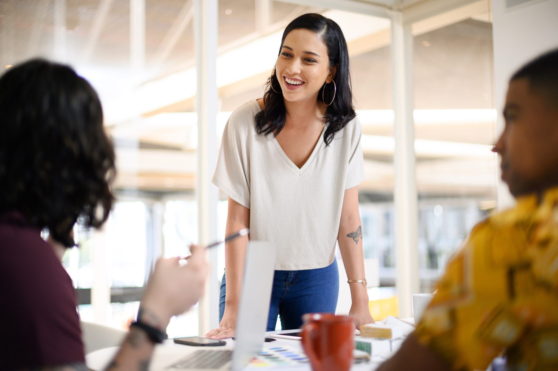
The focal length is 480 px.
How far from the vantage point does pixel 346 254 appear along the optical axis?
5.81 feet

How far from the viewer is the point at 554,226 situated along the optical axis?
0.57 meters

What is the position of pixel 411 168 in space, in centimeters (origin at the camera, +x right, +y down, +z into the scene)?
(118, -15, 427)

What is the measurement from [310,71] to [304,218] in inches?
21.9

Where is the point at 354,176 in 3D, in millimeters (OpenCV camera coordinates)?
(286, -35, 1827)

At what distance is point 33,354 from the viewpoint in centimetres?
69

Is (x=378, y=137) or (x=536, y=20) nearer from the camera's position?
(x=536, y=20)

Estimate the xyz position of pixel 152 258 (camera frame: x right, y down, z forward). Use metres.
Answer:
(-0.87, 0.50, 3.29)

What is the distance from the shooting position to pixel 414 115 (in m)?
4.25

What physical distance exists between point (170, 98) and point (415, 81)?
2173 mm

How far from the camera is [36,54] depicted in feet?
9.59

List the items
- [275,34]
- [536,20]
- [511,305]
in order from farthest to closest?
[275,34] → [536,20] → [511,305]

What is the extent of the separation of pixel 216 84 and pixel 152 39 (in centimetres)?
53

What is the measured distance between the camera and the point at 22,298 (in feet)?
2.26

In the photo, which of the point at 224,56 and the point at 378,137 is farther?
the point at 378,137

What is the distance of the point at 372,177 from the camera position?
4227mm

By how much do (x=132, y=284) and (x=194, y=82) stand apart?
4.83ft

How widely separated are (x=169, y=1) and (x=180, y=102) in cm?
70

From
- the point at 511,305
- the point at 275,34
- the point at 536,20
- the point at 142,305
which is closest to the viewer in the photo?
the point at 511,305

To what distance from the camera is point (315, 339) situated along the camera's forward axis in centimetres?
85

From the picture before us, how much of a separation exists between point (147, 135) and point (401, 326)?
8.42 ft

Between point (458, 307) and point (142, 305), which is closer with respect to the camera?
point (458, 307)

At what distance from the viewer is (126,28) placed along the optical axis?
3.25 metres
